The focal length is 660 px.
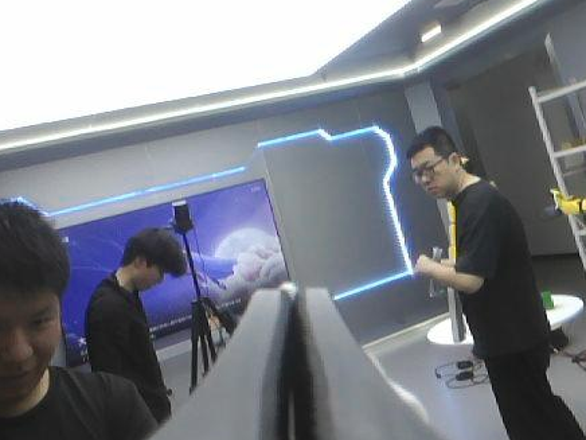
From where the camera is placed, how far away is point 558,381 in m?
3.980

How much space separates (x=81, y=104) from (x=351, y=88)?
7.145 ft

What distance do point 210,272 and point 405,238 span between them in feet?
5.152

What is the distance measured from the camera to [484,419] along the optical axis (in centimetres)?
388.6

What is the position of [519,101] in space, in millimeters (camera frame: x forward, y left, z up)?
(5133, -1760, 922)

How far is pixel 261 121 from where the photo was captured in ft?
16.551

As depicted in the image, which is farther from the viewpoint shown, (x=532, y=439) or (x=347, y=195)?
(x=347, y=195)

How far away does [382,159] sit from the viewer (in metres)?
5.300

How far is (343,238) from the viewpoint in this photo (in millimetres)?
5045

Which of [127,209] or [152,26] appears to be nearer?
[152,26]

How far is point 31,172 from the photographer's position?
174.87 inches

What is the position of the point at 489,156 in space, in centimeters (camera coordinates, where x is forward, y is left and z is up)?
(552.0, -163.7, 52.8)

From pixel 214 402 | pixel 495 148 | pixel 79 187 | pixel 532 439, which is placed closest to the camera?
pixel 214 402

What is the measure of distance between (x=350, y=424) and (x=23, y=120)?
13.566 ft

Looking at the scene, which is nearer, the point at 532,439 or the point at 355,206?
the point at 532,439

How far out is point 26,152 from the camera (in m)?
4.314

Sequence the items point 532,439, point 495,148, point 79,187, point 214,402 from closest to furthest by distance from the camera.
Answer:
point 214,402 < point 532,439 < point 79,187 < point 495,148

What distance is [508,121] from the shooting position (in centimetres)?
526.9

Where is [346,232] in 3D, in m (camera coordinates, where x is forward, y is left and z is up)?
(5.063, -0.403, -0.090)

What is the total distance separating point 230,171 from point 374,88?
1423 mm

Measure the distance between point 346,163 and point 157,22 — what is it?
8.061ft

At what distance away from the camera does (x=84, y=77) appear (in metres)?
3.438

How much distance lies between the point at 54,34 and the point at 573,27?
11.337 feet
